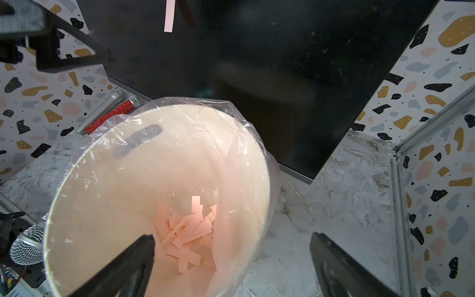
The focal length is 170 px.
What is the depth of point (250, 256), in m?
0.165
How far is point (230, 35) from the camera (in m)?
0.241
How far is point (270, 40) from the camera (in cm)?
21.8
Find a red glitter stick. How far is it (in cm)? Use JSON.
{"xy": [132, 103], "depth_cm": 68.1}
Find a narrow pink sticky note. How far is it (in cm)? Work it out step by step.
Location: (183, 254)
Edges: (165, 247), (199, 260)
Size in pixels = sqrt((199 - 165)^2 + (260 - 247)^2) = 36 px
Physical size: about 7.6 cm
Depth = focal length * physical size / size in pixels = 170 * 7.6 / 36 = 35.9 cm
